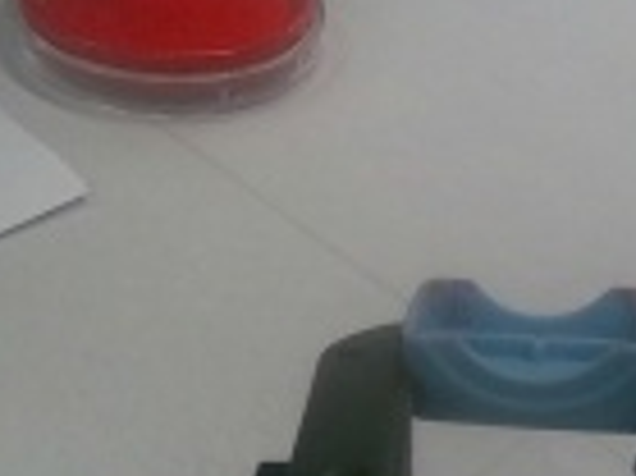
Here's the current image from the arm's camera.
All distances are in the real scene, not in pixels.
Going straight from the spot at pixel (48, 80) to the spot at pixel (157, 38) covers 30 mm.
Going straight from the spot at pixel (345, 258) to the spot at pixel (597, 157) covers 80 mm.
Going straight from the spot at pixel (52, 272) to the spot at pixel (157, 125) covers 56 mm.
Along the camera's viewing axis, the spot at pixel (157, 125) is 251 mm out.
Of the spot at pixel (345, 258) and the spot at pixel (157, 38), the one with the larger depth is the spot at pixel (157, 38).
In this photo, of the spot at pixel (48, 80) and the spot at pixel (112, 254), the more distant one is the spot at pixel (48, 80).
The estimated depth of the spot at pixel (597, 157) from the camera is 255 mm.
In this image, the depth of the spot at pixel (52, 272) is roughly 210 mm.
